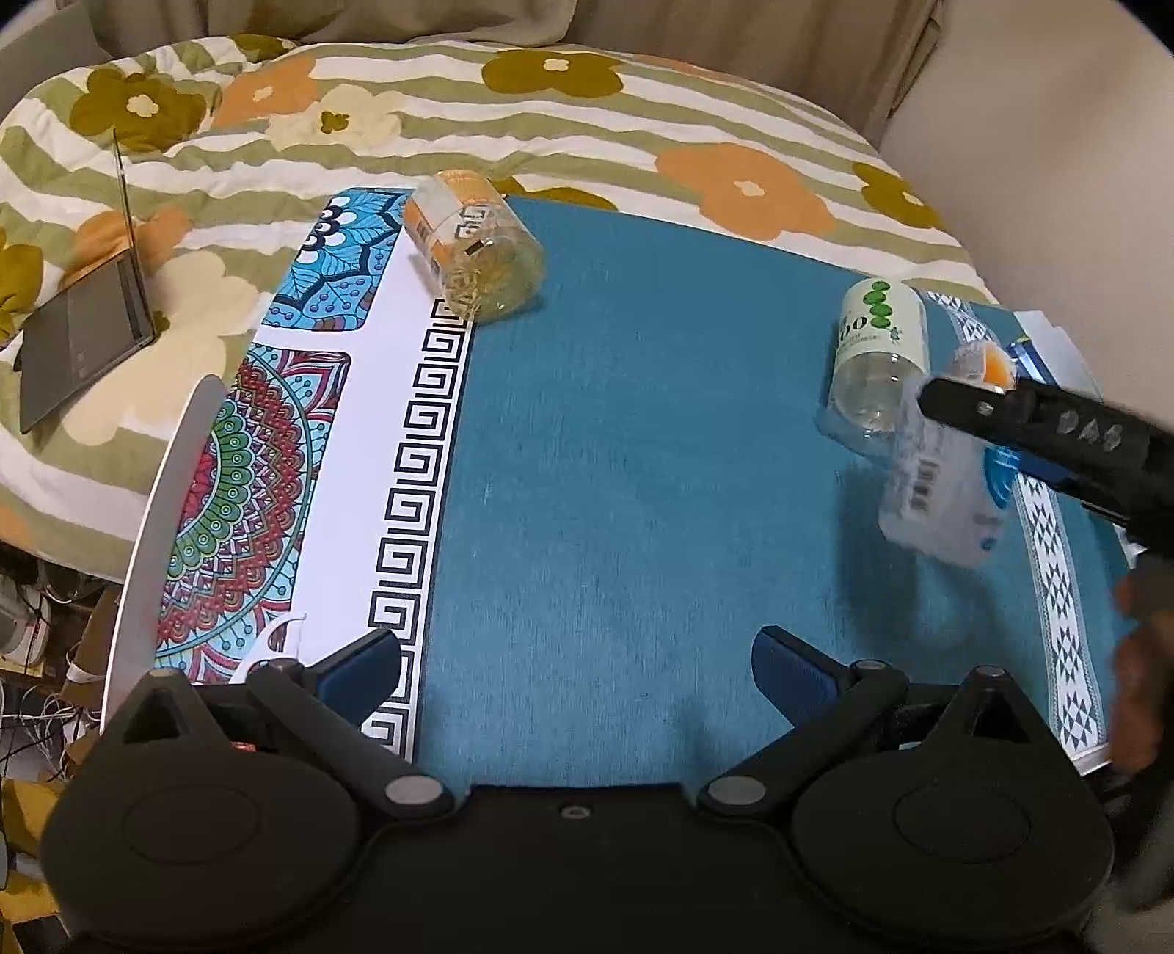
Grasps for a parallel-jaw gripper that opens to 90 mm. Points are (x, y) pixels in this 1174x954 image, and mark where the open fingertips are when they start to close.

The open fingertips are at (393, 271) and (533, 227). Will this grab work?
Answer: Yes

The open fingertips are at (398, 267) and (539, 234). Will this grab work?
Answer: Yes

